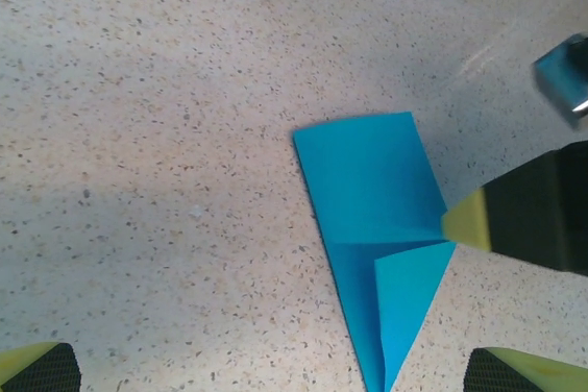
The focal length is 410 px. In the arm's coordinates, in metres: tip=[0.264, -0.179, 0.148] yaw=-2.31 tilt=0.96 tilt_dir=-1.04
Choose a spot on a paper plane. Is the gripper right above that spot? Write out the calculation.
Paper plane: pixel (375, 248)
Spot straight below the gripper: (170, 384)
Offset right in the image ≈ 0.128 m
Offset up in the image ≈ 0.088 m
Image right, in the arm's axes = (cos(yaw), sin(yaw)) = (cos(-2.31), sin(-2.31)) = (-0.674, -0.739)
Image up, in the arm's axes = (-sin(yaw), cos(yaw)) = (0.739, -0.674)
Move = offset right * image right + offset up * image up = 0.128 * (-0.674, -0.739) + 0.088 * (0.739, -0.674) = (-0.021, -0.154) m
Goal = tip + move = (0.264, -0.179) + (-0.021, -0.154) = (0.243, -0.333) m
Length of the move = sqrt((-0.021)^2 + (-0.154)^2) = 0.155 m
Lined up (within 0.02 m)? 0.155 >= 0.02, so no
